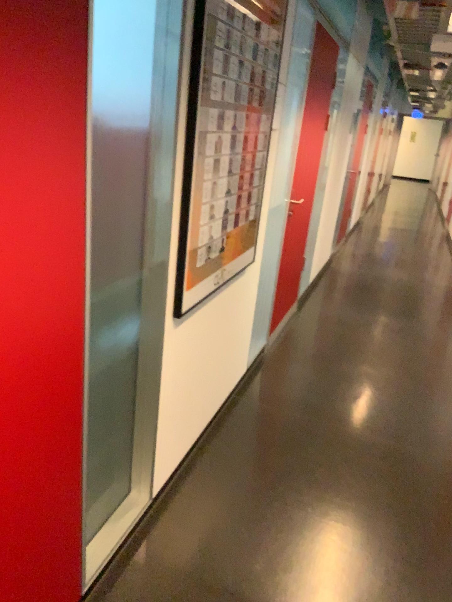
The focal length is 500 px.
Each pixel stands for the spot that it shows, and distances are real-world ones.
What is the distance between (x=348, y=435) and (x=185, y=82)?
6.52 ft

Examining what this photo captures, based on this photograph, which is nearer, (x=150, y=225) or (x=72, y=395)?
(x=72, y=395)

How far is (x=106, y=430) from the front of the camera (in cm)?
181

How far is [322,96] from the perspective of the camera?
371 cm

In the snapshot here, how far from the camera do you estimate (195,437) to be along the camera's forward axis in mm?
2453

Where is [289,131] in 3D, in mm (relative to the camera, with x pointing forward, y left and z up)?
(2816, -360, 910)

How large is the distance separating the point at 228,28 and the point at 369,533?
199cm

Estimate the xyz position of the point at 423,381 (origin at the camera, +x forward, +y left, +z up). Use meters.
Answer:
(3.40, -1.34, -0.58)

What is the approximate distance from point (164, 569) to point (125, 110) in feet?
5.06

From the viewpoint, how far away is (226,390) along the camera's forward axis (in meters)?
2.81

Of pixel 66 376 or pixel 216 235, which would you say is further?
pixel 216 235

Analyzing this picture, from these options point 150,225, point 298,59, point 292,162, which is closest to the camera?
point 150,225

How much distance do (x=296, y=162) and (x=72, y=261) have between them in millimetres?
2433

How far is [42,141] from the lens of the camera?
0.99 metres

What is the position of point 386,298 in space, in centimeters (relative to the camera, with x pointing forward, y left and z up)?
(496, -158, -4)

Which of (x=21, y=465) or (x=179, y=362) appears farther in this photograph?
(x=179, y=362)

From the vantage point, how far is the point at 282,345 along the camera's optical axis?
3748 millimetres

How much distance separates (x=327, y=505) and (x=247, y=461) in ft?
1.39

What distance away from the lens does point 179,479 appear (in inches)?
88.0

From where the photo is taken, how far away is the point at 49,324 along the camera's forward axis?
1130mm

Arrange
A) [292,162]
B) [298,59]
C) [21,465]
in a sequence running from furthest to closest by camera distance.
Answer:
[292,162], [298,59], [21,465]

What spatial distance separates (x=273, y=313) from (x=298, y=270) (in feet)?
2.38

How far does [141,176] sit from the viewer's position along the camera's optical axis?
62.4 inches
